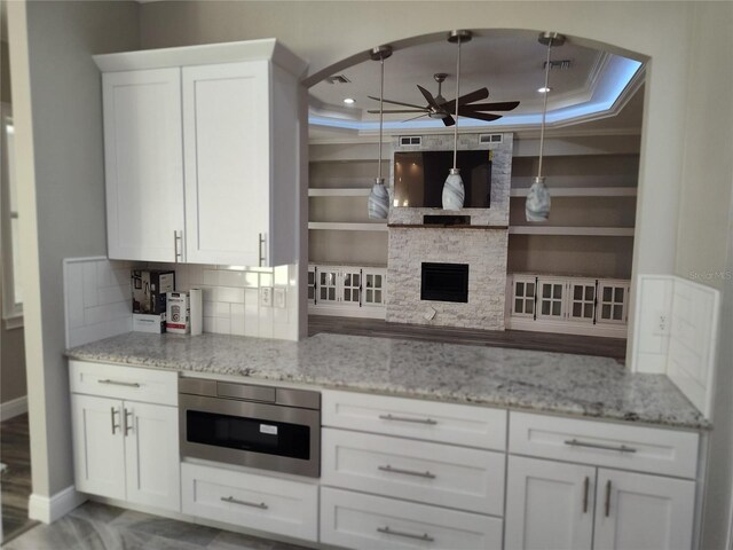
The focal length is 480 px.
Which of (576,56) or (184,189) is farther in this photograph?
(576,56)

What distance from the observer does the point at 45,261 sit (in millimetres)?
2254

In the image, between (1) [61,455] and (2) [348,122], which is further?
(2) [348,122]

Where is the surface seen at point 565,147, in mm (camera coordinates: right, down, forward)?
(2663, -1712, 6426)

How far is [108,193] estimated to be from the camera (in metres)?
2.53

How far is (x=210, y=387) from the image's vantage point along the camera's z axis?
7.18 feet

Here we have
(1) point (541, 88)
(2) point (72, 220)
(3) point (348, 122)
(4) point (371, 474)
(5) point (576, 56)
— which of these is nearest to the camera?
(4) point (371, 474)

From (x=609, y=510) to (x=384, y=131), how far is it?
587 cm

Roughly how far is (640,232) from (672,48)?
788 millimetres

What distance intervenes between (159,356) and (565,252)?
6.03 meters

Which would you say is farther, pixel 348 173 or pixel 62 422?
pixel 348 173

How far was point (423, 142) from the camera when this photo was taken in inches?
267

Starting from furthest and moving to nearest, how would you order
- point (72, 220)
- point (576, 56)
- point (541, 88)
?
point (541, 88) > point (576, 56) > point (72, 220)

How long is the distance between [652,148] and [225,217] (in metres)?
1.97

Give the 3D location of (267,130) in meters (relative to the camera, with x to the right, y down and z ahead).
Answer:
(-0.46, -0.67, 2.21)

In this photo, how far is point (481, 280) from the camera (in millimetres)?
6625

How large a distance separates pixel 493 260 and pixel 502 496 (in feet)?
16.3

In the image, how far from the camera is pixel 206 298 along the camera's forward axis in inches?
111

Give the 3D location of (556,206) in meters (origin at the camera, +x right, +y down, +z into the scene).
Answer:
(2.73, -0.98, 6.91)

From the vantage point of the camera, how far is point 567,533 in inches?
71.8

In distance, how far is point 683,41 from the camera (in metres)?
2.04

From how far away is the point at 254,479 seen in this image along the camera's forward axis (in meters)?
2.18

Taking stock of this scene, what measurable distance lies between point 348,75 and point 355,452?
12.6 ft
